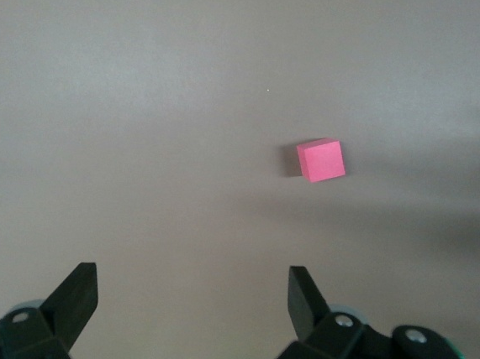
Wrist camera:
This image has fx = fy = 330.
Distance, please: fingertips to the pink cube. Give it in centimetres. 42.6 centimetres
